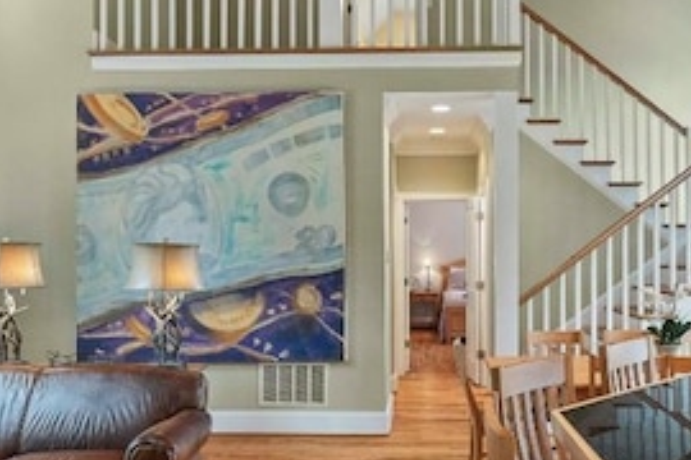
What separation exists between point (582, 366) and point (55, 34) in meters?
4.34

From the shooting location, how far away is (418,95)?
17.8ft

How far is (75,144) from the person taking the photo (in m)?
5.65

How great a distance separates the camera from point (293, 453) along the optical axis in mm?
4976

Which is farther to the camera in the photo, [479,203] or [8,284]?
[479,203]

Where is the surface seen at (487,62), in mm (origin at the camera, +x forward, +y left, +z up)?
(5288, -1010, 1174)

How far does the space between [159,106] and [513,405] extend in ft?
12.8

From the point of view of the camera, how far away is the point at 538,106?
20.5 feet

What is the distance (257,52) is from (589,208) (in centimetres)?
321

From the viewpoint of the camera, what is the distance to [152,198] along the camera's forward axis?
5578 mm

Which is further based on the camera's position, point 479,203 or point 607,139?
point 479,203

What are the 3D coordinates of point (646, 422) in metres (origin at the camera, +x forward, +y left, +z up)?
(1.68, -0.69, -0.44)

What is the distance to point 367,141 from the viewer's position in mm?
5460

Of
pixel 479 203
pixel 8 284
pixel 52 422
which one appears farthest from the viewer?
pixel 479 203

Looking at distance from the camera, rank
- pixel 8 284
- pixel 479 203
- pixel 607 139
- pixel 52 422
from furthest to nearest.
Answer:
pixel 479 203 → pixel 607 139 → pixel 8 284 → pixel 52 422

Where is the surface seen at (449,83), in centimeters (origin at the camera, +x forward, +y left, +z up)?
(536, -75, 104)

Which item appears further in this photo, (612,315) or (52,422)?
(612,315)

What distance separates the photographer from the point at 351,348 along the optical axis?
5.48m

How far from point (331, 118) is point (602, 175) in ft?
7.62

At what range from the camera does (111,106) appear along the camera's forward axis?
5596mm

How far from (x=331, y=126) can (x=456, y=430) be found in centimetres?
240

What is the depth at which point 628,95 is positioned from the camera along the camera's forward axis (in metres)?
6.16

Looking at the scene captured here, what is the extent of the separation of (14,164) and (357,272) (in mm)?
2626
